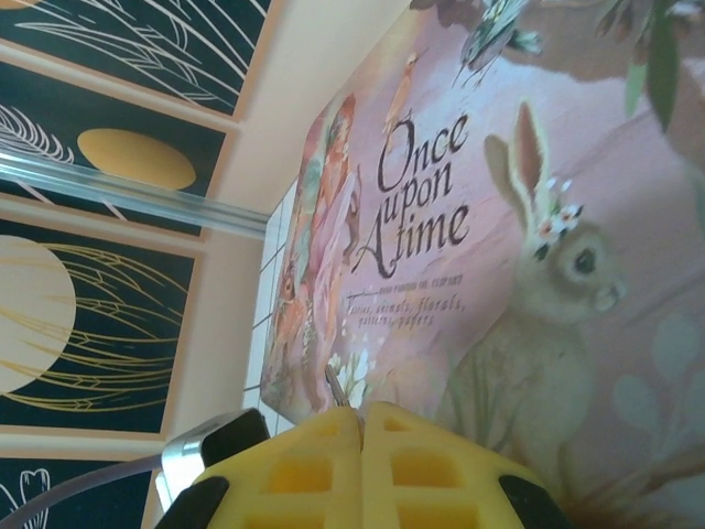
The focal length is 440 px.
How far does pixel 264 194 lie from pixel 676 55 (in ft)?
2.455

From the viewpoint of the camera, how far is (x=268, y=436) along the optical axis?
202 millimetres

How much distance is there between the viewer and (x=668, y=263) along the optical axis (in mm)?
65

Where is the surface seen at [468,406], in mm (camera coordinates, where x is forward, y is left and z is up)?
(97, -26, -31)

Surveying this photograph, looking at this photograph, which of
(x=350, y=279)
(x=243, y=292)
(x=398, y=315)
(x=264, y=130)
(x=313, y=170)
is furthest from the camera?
(x=243, y=292)

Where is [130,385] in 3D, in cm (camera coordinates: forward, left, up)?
(69.7, 35.7, -18.7)

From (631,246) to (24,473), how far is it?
79.6 centimetres

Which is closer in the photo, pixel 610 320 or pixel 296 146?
pixel 610 320

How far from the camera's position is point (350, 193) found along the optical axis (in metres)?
0.191

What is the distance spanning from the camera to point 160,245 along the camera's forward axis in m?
0.784

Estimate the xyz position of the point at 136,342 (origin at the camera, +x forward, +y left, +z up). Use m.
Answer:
(0.719, 0.359, -0.122)

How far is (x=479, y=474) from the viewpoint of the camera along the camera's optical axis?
6.3 cm

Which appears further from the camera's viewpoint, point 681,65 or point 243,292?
point 243,292

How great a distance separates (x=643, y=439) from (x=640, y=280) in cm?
2.4

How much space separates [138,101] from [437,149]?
57.4 centimetres

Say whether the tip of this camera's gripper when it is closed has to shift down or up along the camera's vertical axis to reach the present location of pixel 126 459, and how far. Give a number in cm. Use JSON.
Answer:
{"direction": "down", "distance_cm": 25.7}

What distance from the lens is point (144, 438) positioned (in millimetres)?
681

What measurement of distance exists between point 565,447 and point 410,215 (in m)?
0.083

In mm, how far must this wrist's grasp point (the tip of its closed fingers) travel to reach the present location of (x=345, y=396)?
64

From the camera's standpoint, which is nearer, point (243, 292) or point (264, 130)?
point (264, 130)

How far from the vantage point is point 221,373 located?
75.8 cm

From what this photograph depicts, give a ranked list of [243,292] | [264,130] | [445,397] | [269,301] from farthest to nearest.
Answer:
[243,292] → [269,301] → [264,130] → [445,397]

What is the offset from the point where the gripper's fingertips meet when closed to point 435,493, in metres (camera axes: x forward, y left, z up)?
(-0.034, -0.009, 0.004)

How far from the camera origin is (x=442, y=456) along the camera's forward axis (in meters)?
0.070

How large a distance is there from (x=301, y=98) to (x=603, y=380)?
546 mm

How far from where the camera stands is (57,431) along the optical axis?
0.639 metres

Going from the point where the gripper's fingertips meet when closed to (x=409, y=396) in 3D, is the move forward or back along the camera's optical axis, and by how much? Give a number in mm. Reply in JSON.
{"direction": "forward", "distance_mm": 26}
